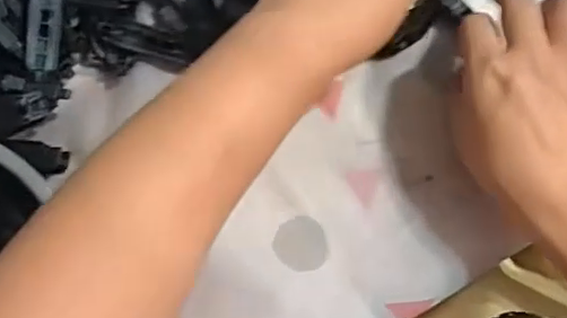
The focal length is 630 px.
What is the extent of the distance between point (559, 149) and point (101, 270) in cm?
22.0

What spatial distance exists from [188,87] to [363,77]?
0.523 ft

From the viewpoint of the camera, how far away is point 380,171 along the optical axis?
0.386m

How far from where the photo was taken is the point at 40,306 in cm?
23.0

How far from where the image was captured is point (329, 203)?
383 mm

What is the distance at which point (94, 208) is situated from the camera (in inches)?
9.69

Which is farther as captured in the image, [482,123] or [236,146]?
[482,123]

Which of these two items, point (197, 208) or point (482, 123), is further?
point (482, 123)

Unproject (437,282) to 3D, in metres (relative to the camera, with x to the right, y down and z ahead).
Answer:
(0.088, 0.069, 0.365)

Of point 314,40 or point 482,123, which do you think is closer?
point 314,40

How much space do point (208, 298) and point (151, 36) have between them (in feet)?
0.538

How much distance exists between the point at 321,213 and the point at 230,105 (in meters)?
0.132

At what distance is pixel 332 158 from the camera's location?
0.389m

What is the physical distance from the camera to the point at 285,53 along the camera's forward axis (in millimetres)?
283

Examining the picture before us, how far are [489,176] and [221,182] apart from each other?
0.143 m

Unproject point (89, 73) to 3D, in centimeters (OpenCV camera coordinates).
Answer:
(-12.5, -5.7, 41.6)

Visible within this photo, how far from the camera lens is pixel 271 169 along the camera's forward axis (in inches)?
15.24

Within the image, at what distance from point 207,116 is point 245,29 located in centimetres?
4.5

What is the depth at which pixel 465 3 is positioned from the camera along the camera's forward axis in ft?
1.280

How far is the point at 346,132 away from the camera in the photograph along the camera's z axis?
1.284 ft

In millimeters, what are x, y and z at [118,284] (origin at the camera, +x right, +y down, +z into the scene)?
(-60, 45, 243)
